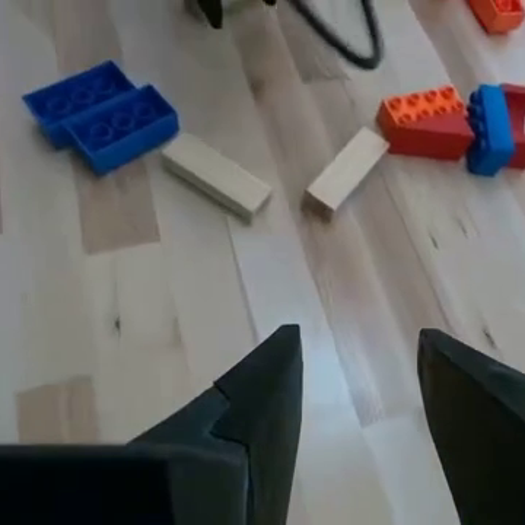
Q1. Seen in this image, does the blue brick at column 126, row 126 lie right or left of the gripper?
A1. Left.

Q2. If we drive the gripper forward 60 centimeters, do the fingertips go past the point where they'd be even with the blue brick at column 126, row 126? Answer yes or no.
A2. Yes.

